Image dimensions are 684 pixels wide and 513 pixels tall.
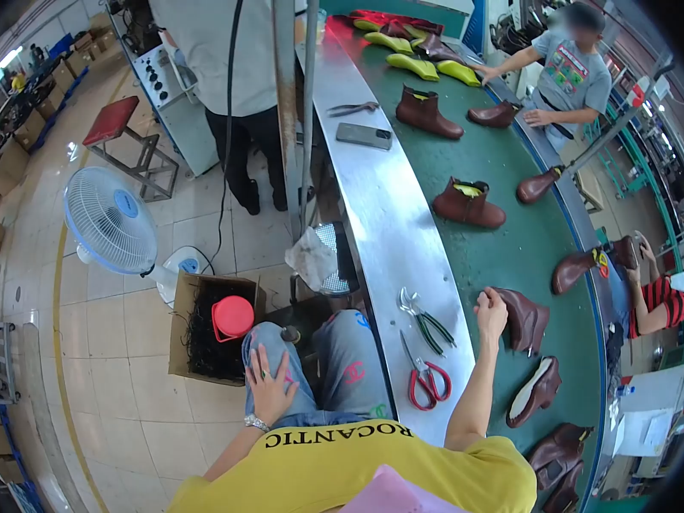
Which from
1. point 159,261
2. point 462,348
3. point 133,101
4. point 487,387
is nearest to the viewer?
point 487,387

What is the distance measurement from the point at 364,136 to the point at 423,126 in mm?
247

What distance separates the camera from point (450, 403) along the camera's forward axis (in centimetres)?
51.3

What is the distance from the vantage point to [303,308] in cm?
131.6

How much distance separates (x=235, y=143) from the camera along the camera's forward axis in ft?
3.251

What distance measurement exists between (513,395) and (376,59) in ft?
4.798

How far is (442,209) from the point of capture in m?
0.709

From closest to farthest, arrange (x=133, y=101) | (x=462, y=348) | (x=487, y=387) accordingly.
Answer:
(x=487, y=387) → (x=462, y=348) → (x=133, y=101)

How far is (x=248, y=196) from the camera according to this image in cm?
130.7

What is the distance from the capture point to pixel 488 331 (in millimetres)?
446

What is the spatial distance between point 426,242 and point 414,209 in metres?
0.095

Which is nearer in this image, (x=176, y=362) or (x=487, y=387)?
(x=487, y=387)

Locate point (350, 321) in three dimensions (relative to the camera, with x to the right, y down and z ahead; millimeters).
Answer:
(20, 144, 576)

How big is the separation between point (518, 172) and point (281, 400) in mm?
1105

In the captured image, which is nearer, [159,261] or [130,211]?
[130,211]

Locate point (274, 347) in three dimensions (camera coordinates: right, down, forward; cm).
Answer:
(-14.8, 20.0, 54.2)

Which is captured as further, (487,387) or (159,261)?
(159,261)

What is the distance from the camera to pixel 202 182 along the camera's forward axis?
4.841 ft

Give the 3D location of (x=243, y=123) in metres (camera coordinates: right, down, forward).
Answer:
(-0.382, -0.531, 0.894)

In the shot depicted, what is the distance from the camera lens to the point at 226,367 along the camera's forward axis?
3.282ft

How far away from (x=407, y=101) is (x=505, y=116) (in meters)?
0.519

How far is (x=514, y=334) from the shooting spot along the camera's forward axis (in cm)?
59.7

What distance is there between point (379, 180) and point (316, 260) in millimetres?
355
